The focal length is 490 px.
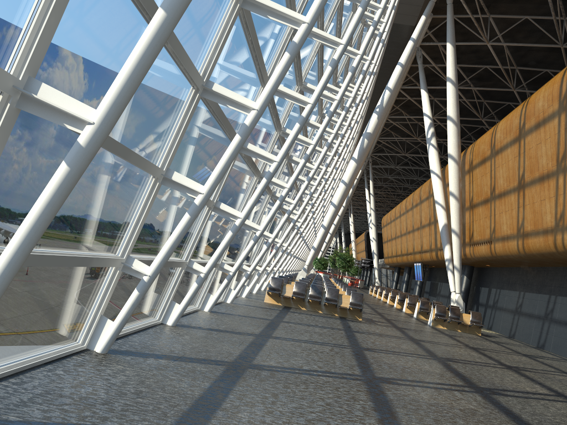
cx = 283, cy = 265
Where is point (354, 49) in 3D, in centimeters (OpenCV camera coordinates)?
(157, -481, 1088)

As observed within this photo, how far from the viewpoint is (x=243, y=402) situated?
15.7 ft

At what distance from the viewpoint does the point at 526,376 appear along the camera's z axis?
1014 cm

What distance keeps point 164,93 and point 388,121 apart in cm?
4621

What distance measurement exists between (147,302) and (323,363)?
2.85 metres

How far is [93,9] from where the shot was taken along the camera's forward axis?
3.38 meters

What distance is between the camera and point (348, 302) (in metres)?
16.1

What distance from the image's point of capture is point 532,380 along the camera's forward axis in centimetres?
967

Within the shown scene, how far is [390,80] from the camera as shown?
21.7 meters

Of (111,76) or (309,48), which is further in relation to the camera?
(309,48)

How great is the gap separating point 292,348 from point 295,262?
24.3m

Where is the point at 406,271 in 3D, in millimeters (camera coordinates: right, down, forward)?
(11202, 543, 44386)

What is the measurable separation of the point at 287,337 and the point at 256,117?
498 centimetres

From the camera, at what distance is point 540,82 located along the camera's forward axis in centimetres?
3607

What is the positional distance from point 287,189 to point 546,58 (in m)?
30.0

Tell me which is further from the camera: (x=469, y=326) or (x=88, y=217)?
(x=469, y=326)

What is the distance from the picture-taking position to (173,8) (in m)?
2.85

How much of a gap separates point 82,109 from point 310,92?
8.72 m

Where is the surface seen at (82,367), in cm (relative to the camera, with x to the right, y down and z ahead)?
(-203, 104, 494)

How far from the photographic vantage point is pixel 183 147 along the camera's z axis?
6.06m

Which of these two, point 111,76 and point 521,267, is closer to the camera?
point 111,76

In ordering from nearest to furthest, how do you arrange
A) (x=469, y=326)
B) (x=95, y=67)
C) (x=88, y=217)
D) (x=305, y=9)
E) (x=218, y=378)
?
1. (x=95, y=67)
2. (x=88, y=217)
3. (x=218, y=378)
4. (x=305, y=9)
5. (x=469, y=326)

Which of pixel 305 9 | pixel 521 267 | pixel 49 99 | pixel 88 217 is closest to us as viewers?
pixel 49 99
